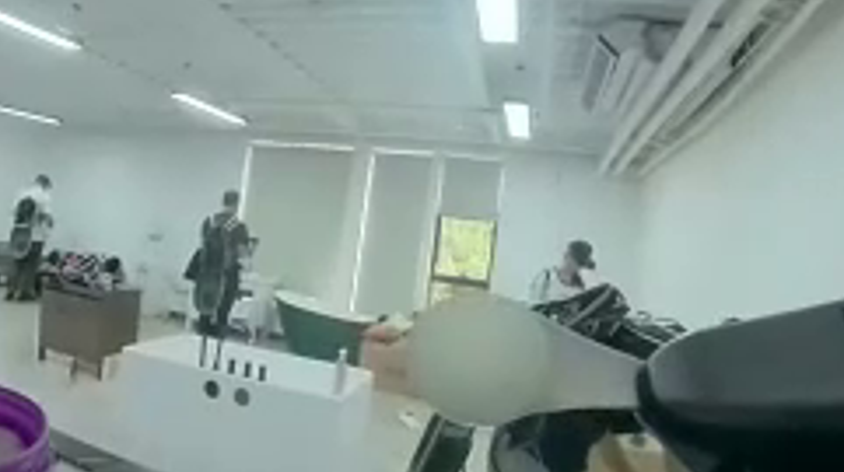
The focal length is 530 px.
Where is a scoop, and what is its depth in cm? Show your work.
Pixel: (492, 365)
Edges: (523, 309), (523, 414)
Size in pixels = 414 − 309 = 105 px
Physical size ≈ 3.2 cm
Distance = focal length × physical size / size in pixels = 530 × 3.2 / 105 = 16.2 cm
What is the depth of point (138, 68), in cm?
445.2
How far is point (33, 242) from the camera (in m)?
4.496
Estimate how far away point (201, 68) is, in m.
4.485
